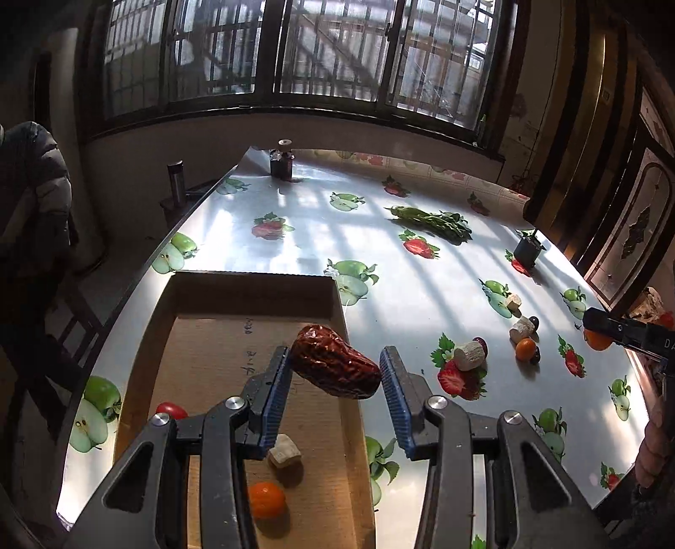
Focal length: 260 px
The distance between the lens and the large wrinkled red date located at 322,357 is 10.7cm.
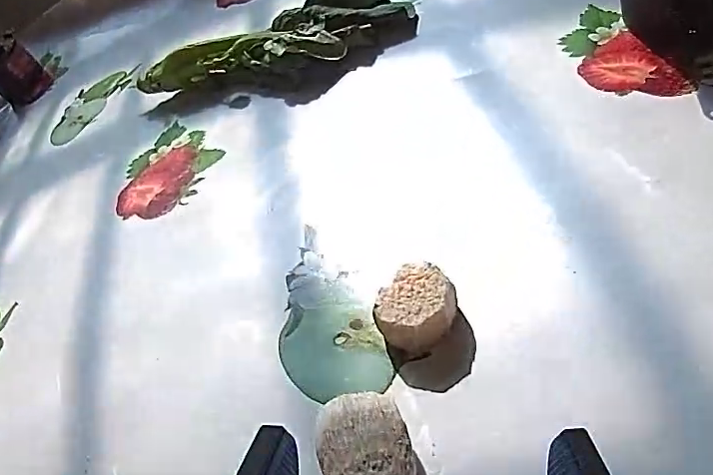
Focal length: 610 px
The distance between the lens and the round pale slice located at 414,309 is 19.7cm.
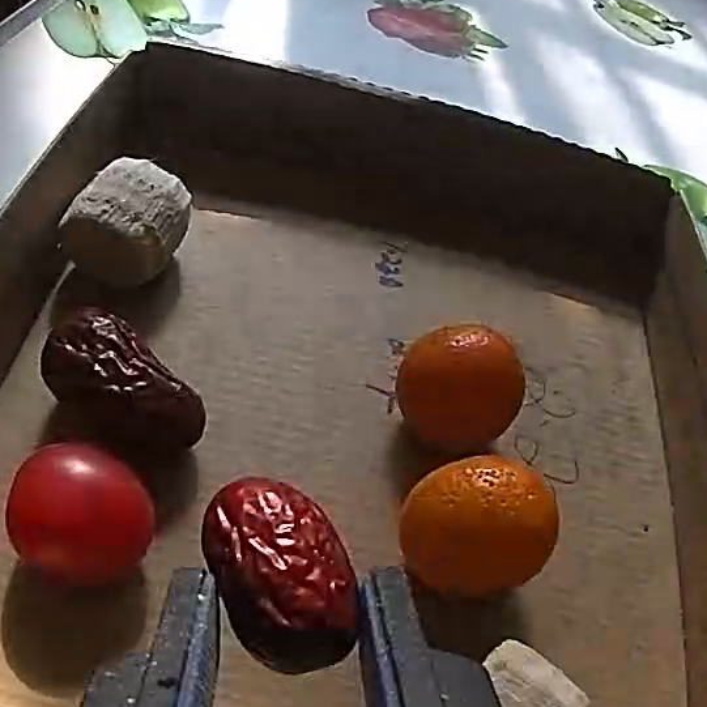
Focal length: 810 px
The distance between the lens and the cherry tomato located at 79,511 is 15.8cm.
